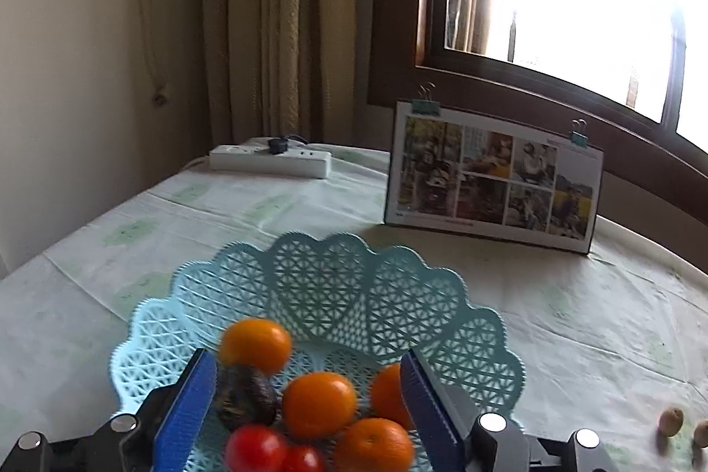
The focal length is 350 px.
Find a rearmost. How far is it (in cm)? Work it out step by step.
Position in the image: (256, 345)
Edges: (221, 335), (290, 354)
Size in pixels = sqrt((290 - 221)**2 + (354 - 335)**2) = 72 px
Actual size ~ 4.3 cm
Depth = focal length * actual size / size in pixels = 350 * 4.3 / 72 = 20.9 cm
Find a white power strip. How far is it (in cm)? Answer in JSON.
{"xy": [269, 162], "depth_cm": 49.7}
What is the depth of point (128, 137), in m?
0.672
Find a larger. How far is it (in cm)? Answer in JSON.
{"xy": [254, 453], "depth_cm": 14.6}
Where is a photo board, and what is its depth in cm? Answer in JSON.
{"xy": [492, 186], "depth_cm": 35.3}
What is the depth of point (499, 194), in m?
0.354
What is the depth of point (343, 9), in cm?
60.7
